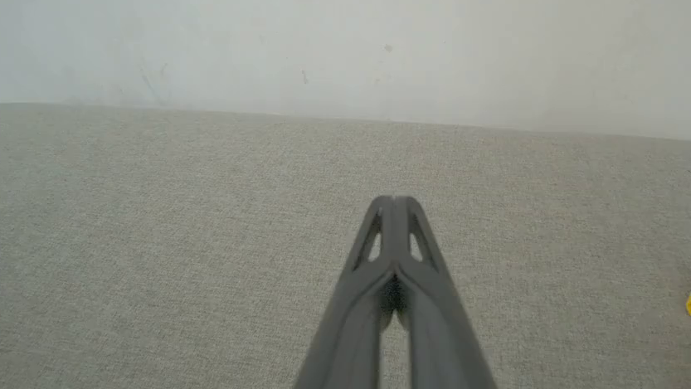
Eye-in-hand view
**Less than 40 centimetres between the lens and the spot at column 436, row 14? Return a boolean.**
false

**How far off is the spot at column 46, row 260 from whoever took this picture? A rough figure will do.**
30 centimetres

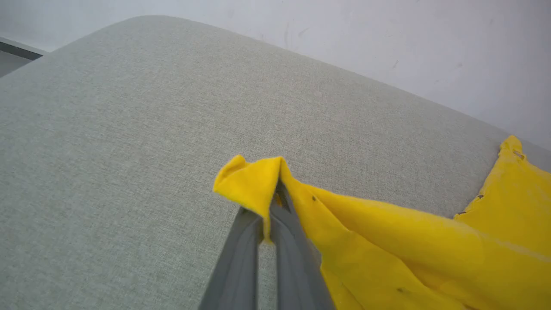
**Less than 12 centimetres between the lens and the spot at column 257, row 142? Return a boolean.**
false

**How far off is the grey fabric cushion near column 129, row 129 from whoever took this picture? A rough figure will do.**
19 centimetres

